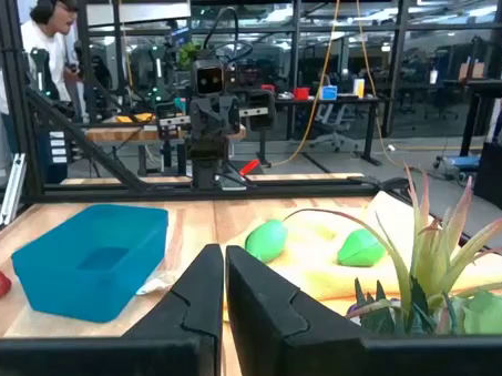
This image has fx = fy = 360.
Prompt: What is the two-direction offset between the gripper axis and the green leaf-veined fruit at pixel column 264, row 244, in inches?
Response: Shift 3.0 in right and 6.7 in down.

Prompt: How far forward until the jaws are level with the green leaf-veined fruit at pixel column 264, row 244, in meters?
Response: 0.330 m or so.

